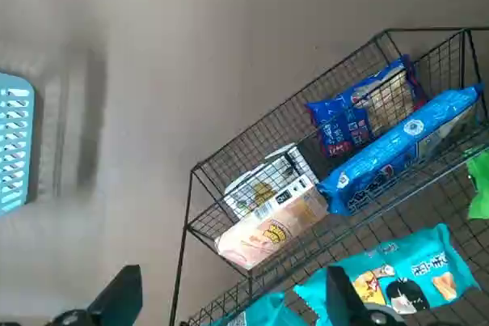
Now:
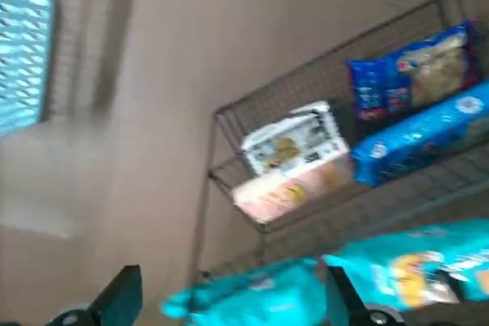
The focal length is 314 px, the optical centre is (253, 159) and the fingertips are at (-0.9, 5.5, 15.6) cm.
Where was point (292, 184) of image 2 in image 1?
[268, 225]
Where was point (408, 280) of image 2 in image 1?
[368, 297]
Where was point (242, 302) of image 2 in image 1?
out of view
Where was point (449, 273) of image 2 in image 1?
[406, 284]
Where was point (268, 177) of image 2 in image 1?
[245, 222]
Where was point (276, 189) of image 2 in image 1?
[255, 232]
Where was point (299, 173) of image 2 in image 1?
[273, 213]
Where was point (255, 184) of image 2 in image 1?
[235, 231]
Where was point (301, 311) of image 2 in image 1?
out of view
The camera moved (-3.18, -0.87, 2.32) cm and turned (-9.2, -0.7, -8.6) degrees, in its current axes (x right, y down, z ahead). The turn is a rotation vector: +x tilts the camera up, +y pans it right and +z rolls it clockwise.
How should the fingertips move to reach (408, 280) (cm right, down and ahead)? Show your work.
Match in image 1: (368, 297)
Lens distortion: small
Corrected for the turn = (368, 297) rotated by (9.2, 0.7, 8.6) degrees = (348, 256)
Disparity in x = 348 − 408 = -60 px
Pixels from centre = 348 − 253 = 95 px
Depth = (focal length × move right − pixels from centre × move ahead) ÷ disparity = (314 × (-3.18) − 95 × 2.32) ÷ (-60) = (-998.52 − 220.4) ÷ (-60) = -1218.92 ÷ (-60) = 20.3 cm
Right of the camera = (x − centre x) × depth ÷ focal length = (408 − 253) × 20.3 ÷ 314 = 10.0 cm
Down from the camera = (y − centre y) × depth ÷ focal length = (280 − 159) × 20.3 ÷ 314 = 7.8 cm
Offset = (right, down, depth) − fingertips = (10.0, 7.8, 20.3) − (-0.9, 5.5, 15.6) = (10.9, 2.3, 4.7) cm
If I closed now, would that point be between the fingertips? no
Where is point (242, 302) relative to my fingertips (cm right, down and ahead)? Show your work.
Match in image 1: out of view, so can't triangulate
Depth ≈ 22.6 cm
Right of the camera = (x − centre x) × depth ÷ focal length = (242 − 253) × 22.6 ÷ 314 = -0.8 cm
Down from the camera = (y − centre y) × depth ÷ focal length = (302 − 159) × 22.6 ÷ 314 = 10.3 cm
Offset = (right, down, depth) − fingertips = (-0.8, 10.3, 22.6) − (-0.9, 5.5, 15.6) = (0.1, 4.8, 7.0) cm
If I closed now, would that point be between the fingertips? no
